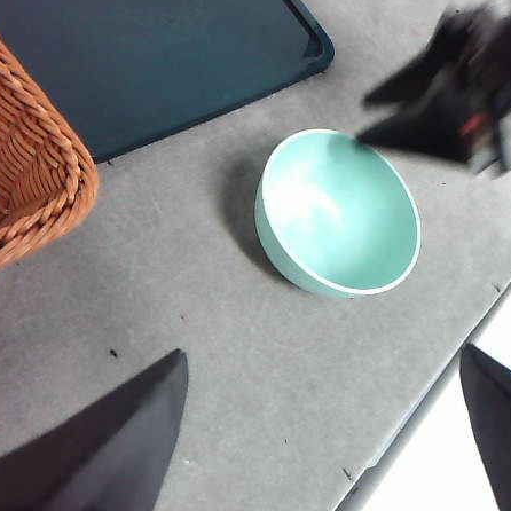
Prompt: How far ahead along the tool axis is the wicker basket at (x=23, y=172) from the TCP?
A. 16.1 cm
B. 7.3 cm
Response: A.

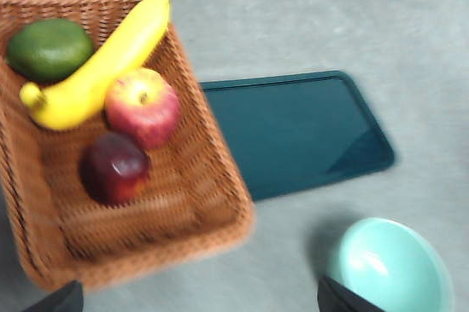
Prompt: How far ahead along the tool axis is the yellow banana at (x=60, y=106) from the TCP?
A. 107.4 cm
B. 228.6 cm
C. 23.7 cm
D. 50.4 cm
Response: C.

